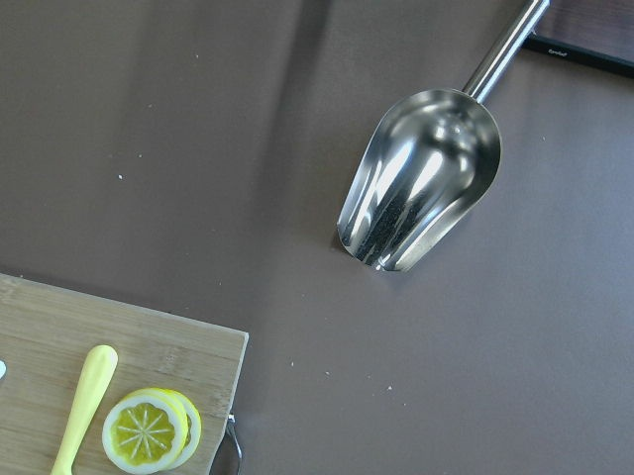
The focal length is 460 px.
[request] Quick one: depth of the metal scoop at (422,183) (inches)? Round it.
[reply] About 14 in
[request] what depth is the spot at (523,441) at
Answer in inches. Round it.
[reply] About 15 in
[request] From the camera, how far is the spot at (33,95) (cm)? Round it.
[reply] About 38 cm
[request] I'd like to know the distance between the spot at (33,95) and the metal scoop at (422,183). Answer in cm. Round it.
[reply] About 32 cm
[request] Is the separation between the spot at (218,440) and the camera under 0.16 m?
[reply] No
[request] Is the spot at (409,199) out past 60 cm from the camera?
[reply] No
